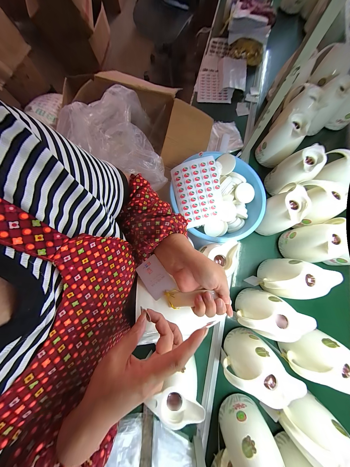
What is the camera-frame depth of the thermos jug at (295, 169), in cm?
63.0
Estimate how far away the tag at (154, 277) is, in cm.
27.3
